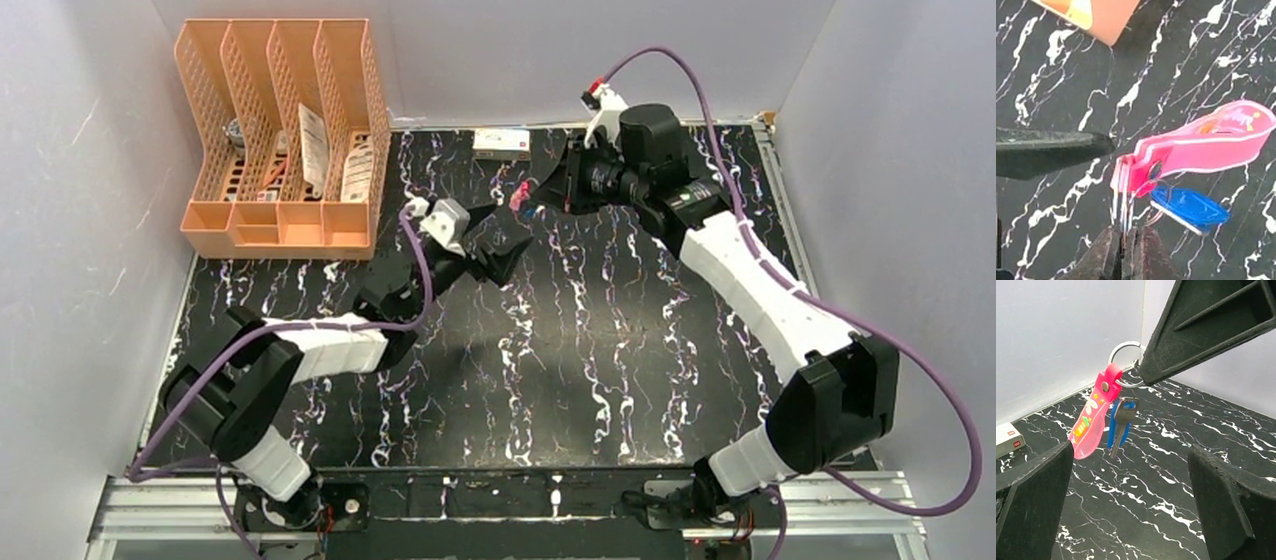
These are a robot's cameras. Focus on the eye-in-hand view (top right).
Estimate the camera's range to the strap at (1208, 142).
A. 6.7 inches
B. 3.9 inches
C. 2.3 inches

A.

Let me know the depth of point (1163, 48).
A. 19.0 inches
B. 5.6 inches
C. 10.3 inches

A.

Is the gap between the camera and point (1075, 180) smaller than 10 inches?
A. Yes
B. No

B.

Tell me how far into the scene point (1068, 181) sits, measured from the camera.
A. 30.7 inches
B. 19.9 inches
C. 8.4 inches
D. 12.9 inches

B.

